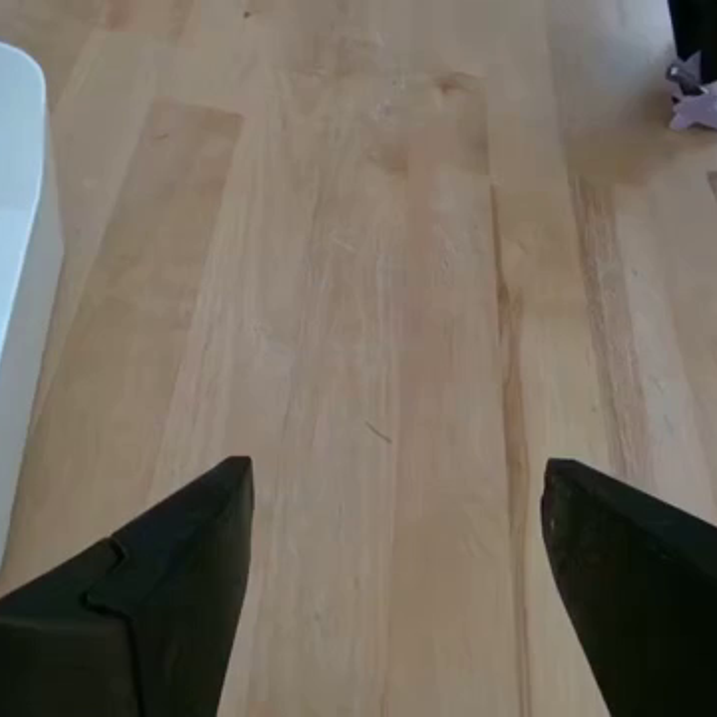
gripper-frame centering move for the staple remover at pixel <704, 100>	Right: 8.8in / up: 3.0in.
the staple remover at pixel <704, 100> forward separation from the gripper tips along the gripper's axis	13.5in.
